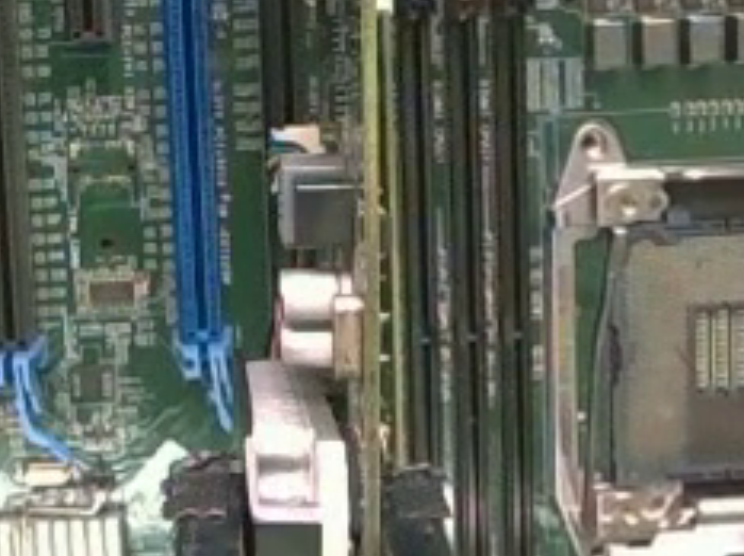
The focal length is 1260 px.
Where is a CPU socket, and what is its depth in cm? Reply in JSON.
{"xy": [720, 337], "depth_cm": 27.8}
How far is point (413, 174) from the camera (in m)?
0.273
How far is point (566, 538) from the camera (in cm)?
28.2
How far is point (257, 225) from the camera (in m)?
0.273
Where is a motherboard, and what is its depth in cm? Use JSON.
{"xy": [17, 107], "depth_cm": 27.0}
